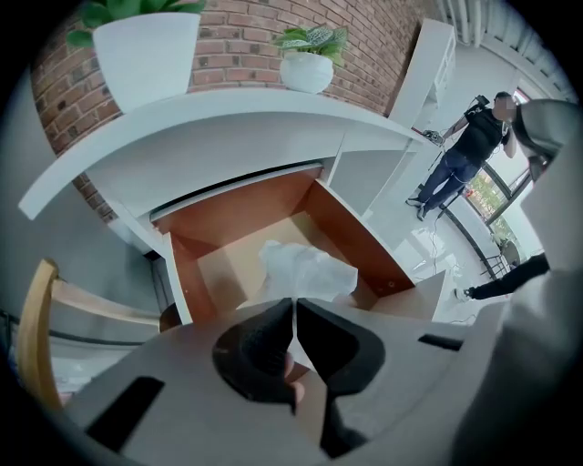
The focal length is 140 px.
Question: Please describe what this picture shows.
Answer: A wide-angle view from above a black-fingered gripper shows an open drawer with a whitish, translucent item in it, beneath a white surface with potted plants against a brick wall, while a person stands in the background at the right.

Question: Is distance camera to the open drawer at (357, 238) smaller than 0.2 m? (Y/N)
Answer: N

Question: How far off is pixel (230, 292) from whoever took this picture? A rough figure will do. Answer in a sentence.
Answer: I'd estimate 0.22 m.

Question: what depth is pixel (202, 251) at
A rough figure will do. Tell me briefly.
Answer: 0.24 m.

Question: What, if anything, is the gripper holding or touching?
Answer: The gripper appears to be at or near a crumpled, whitish, translucent item, but it is not clear whether it is holding it.

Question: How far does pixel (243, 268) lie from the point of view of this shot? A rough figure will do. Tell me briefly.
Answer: Maybe 0.25 m.

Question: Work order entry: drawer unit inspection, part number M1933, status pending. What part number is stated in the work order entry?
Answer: M1933

